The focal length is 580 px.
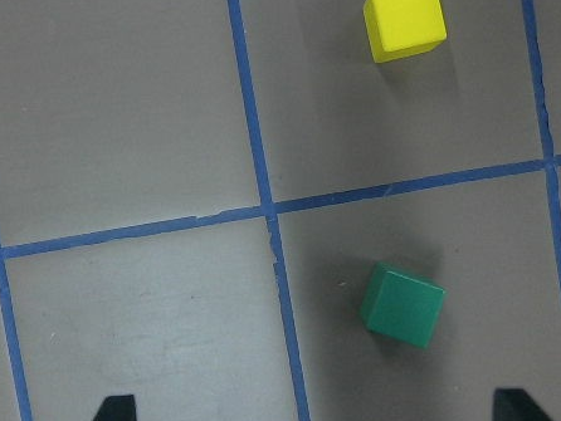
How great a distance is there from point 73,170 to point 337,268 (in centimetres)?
24.2

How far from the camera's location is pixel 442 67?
0.49m

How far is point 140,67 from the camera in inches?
19.30

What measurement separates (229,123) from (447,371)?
28.4 cm

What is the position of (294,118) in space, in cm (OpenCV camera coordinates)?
(1.2, -7.8, 49.5)

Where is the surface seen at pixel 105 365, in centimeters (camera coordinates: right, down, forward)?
(-15.3, 13.5, 50.7)

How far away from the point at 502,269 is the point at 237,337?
235 mm

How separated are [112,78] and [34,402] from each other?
0.29 m

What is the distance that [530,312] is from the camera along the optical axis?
50.8 cm

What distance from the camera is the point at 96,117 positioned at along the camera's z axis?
49.3cm

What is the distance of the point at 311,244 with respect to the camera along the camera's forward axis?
502mm

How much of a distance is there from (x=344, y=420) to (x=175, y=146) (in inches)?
10.96

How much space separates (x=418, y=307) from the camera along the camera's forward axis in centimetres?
45.4

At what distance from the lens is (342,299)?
0.51 m

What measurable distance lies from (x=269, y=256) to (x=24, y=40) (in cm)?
27.9

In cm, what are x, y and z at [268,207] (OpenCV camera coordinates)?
(-1.0, -0.2, 49.9)

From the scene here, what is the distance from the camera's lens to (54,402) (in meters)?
0.51

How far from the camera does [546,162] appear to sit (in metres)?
0.50
